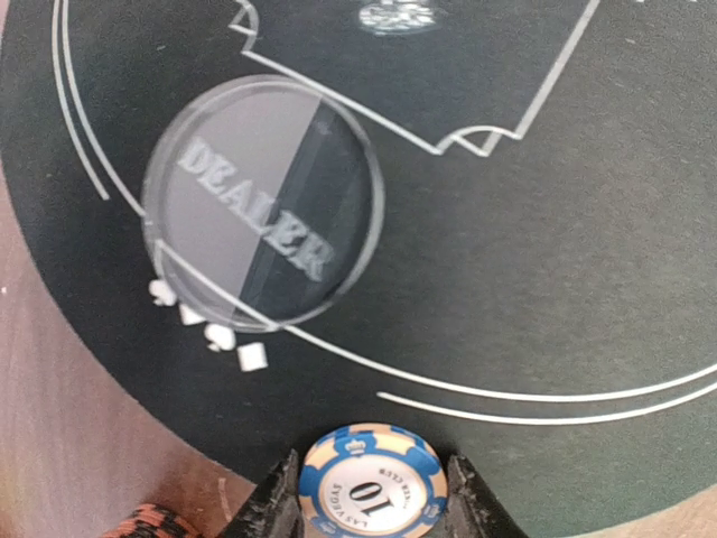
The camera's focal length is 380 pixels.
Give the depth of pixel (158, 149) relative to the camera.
3.3 in

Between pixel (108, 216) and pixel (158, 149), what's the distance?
1.3 in

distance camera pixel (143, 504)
4.4 in

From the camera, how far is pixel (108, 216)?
3.8 in

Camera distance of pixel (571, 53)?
3.0 in

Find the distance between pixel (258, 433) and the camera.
3.9 in

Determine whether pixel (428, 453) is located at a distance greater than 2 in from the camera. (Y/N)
Y

